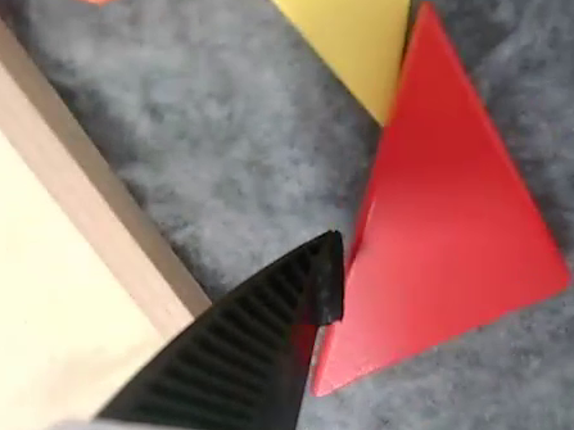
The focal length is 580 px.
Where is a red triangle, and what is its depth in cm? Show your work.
Position in the image: (455, 249)
Edges: (365, 198), (560, 253)
Apparent span = √((560 − 365)² + (253 − 198)²) = 203 px
Physical span ≈ 4.4 cm
Depth = focal length × physical span / apparent span = 580 × 4.4 / 203 = 12.6 cm
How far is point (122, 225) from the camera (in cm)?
12.9
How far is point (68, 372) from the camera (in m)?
0.159
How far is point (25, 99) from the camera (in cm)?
11.9
